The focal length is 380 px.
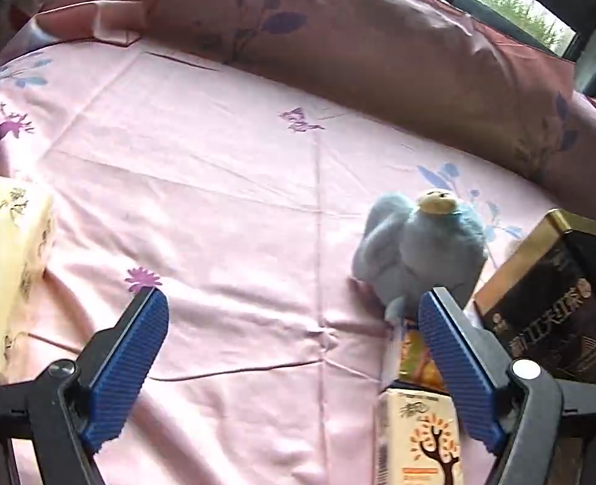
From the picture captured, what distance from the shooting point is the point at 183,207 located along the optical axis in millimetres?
276

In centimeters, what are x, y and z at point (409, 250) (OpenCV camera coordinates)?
(7.7, 0.6, 25.2)

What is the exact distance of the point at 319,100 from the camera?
47.9 centimetres

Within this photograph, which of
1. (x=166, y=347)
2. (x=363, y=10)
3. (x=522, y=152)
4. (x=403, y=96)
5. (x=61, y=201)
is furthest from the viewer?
(x=522, y=152)

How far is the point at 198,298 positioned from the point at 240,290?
0.030 meters

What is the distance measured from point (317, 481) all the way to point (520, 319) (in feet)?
0.652

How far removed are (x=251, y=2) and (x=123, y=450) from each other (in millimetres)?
543

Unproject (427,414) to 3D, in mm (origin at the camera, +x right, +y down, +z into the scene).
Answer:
(77, 106, 201)

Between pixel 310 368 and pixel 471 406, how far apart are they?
0.525 feet

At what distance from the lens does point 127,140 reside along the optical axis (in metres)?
0.296

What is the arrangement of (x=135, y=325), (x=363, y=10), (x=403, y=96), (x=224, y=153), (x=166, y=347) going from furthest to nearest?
1. (x=403, y=96)
2. (x=363, y=10)
3. (x=224, y=153)
4. (x=166, y=347)
5. (x=135, y=325)

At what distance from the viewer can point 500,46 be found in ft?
1.783

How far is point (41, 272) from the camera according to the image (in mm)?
184

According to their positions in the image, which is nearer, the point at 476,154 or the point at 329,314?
the point at 329,314

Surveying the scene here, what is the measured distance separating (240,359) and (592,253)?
258 mm

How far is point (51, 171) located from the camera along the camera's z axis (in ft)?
0.788

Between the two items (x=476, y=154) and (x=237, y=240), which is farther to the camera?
(x=476, y=154)

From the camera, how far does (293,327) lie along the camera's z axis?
0.801 ft

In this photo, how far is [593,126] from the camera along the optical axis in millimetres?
571

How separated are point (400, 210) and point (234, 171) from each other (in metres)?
0.148

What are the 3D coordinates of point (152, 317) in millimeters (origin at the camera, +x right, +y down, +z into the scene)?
(-42, 23, 104)

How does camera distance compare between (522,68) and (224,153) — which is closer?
(224,153)

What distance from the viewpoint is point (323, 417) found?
20.7 cm
